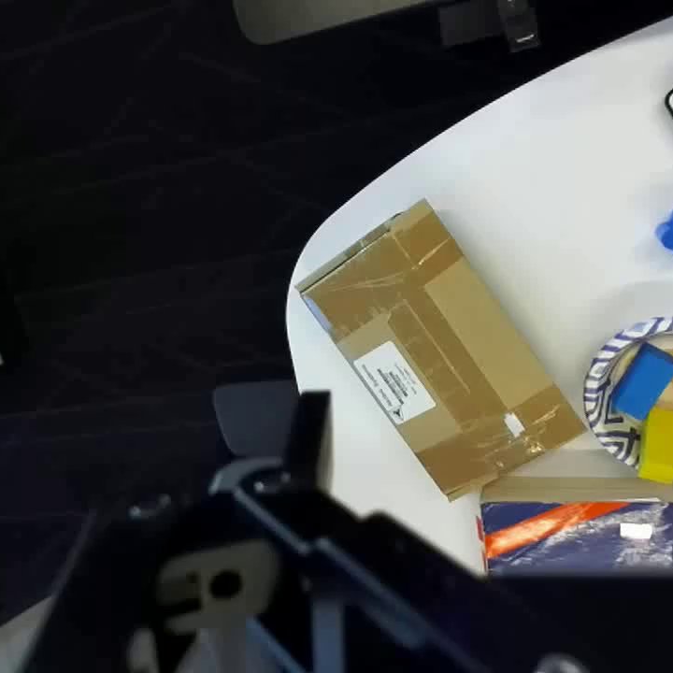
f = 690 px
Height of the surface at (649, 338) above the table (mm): 20
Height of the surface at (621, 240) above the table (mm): 0
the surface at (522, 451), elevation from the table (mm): 58
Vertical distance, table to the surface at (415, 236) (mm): 64
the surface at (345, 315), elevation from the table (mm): 53
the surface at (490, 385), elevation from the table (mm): 62
